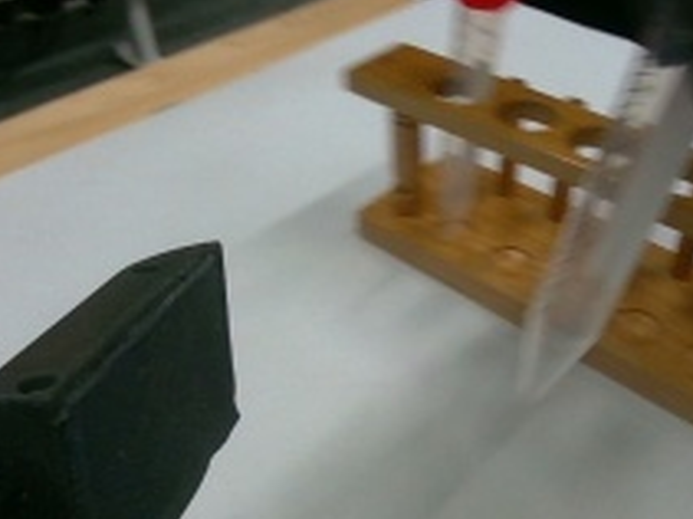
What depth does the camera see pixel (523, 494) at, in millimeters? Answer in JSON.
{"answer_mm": 232}

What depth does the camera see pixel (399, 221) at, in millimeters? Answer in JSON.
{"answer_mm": 323}

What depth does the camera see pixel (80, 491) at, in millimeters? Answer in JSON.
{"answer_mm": 69}

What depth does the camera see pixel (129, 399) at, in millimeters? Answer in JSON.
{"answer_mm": 77}

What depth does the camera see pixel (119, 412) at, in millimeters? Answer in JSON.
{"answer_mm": 75}

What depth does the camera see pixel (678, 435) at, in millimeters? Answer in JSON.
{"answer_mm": 241}

